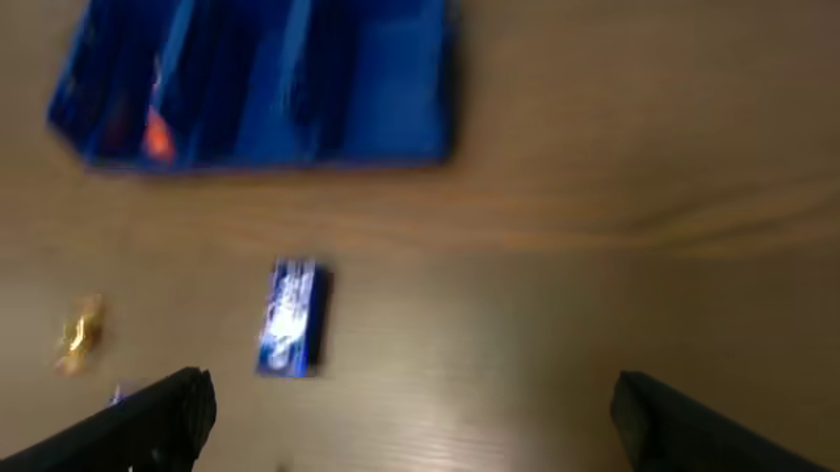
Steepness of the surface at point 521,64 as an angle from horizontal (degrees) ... 0
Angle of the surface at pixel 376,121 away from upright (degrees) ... 88
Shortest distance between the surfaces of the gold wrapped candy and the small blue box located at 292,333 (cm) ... 16.0
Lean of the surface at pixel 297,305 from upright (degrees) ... 88
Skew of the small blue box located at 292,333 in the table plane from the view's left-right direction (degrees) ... 85
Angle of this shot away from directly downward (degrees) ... 21
